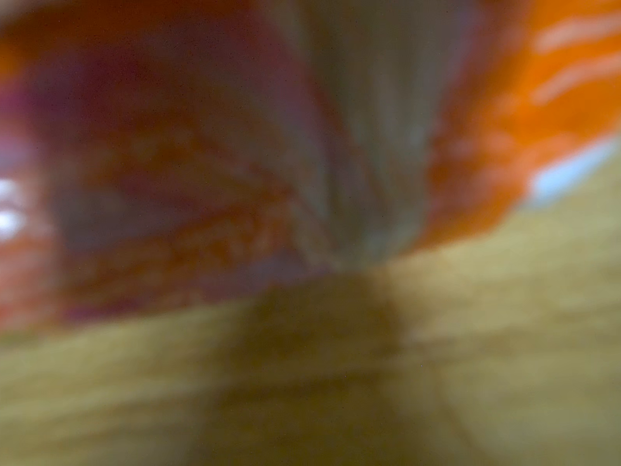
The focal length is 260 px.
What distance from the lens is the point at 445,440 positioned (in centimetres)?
3.1

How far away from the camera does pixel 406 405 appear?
0.03 m

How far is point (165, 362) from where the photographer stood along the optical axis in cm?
3.7

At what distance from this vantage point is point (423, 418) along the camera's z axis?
0.03 metres

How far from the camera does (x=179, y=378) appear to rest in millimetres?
35

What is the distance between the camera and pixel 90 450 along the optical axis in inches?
1.20

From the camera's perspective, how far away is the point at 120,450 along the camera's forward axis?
0.03 metres

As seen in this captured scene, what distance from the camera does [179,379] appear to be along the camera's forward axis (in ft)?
0.11

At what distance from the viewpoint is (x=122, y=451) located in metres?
0.03
